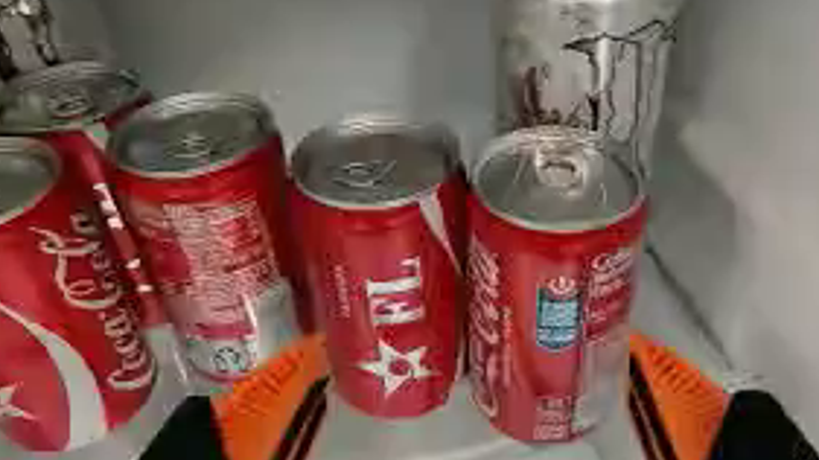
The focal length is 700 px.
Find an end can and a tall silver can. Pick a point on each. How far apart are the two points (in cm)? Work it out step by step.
End can: at (558, 289), depth ≈ 20.4 cm
Tall silver can: at (590, 33), depth ≈ 22.4 cm
Difference across the image ≈ 8.2 cm
Depth difference = 22.4 - 20.4 = 2.0 cm
Total distance = √(difference across the image² + depth difference²) = √(8.2² + 2.0²) = 8.4 cm
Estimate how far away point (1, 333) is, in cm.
21.3
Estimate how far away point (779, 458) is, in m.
0.130
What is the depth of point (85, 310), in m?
0.229
